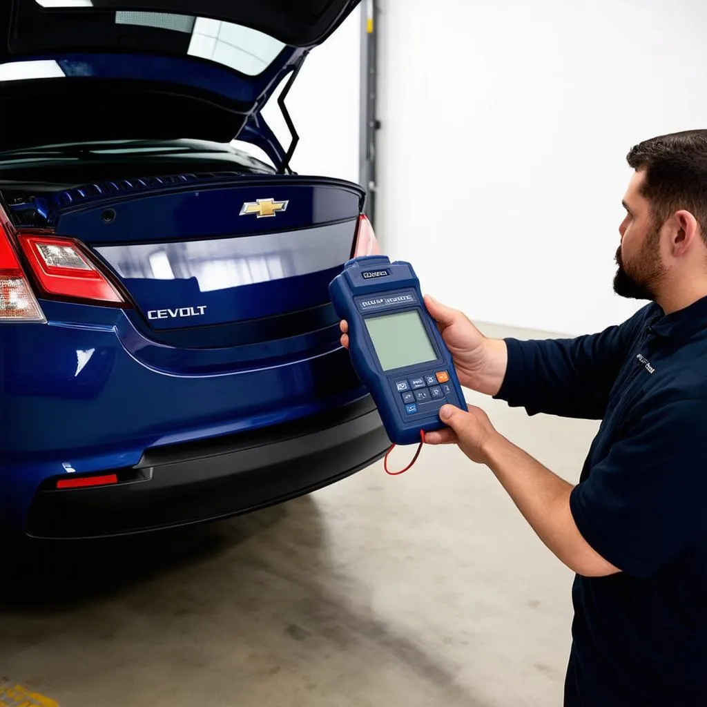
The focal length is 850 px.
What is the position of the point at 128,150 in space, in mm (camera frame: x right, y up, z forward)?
(-667, 599, 2510)

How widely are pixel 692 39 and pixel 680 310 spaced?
134 inches

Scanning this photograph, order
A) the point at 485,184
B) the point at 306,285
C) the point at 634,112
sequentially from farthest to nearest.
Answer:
the point at 485,184 → the point at 634,112 → the point at 306,285

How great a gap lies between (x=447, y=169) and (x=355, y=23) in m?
1.36

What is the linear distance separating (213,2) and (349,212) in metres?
0.70

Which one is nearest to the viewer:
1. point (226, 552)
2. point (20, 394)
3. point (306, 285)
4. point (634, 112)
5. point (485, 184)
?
point (20, 394)

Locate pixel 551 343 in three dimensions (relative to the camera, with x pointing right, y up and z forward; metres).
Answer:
(0.40, 0.02, 1.71)

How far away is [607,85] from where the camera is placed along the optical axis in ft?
14.6

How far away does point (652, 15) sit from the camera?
4.24 metres

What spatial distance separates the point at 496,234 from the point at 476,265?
26 centimetres

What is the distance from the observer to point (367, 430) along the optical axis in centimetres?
199

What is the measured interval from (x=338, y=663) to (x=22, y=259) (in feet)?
3.65

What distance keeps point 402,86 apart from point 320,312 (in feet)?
13.6

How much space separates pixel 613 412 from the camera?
1347 millimetres

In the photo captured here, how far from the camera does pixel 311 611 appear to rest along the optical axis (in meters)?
2.14

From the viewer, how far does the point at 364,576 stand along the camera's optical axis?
231 cm

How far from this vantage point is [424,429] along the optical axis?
4.74 feet

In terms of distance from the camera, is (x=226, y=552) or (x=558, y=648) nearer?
(x=558, y=648)

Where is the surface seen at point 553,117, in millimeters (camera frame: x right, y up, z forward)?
(1117, 1321, 4742)

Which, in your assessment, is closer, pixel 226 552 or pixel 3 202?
pixel 3 202

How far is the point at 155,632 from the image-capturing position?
2037mm

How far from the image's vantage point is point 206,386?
177 centimetres
